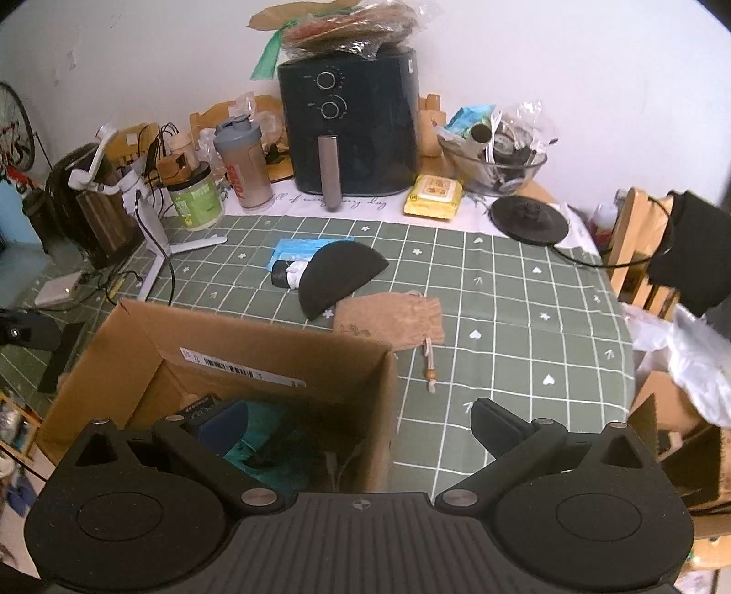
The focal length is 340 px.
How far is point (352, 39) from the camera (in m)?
0.40
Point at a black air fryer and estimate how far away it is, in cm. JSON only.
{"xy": [351, 108], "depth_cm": 49.7}
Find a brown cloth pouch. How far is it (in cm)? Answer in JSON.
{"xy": [397, 318], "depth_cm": 40.4}
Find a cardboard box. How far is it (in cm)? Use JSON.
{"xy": [150, 359], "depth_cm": 30.5}
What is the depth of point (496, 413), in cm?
10.9
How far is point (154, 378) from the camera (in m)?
0.32
